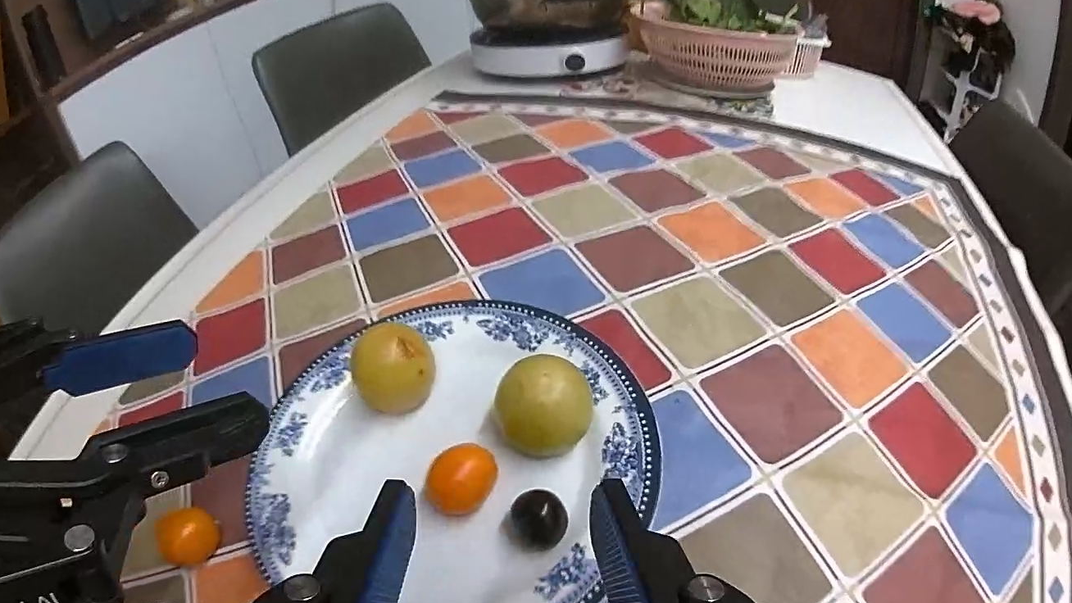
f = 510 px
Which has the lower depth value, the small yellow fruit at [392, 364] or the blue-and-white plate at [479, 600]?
blue-and-white plate
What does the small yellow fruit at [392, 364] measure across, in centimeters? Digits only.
4.6
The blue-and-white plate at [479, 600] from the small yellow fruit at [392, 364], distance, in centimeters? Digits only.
12.5
